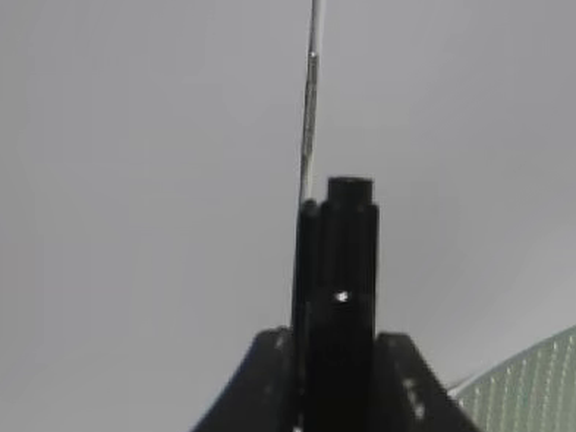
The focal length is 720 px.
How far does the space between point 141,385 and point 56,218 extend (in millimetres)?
85

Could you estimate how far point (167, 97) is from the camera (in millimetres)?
255

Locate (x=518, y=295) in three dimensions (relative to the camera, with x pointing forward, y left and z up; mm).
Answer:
(440, -141, -49)

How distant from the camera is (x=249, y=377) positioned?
101 mm

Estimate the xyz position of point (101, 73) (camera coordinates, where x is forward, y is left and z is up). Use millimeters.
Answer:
(243, 62, 48)

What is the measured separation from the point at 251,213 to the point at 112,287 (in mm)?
62

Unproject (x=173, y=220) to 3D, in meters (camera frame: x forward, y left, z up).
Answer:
(0.274, 0.043, -0.002)

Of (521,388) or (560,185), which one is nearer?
(521,388)

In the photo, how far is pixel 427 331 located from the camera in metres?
0.398

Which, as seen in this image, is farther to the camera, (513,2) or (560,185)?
(560,185)

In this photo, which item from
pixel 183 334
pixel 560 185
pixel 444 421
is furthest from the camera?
pixel 560 185

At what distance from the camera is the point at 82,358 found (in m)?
0.275

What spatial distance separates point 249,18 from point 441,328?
220 mm

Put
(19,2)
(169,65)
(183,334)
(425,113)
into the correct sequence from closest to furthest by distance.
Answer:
1. (19,2)
2. (169,65)
3. (183,334)
4. (425,113)

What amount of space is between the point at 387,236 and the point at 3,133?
18.5cm

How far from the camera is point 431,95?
0.330 metres

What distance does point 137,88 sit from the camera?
250mm

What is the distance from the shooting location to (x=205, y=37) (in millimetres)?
259

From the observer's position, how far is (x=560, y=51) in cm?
37.5

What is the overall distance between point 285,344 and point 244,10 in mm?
181

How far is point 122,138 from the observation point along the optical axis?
0.825ft

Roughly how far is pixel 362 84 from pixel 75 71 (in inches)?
4.76

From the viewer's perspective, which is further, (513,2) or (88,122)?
(513,2)
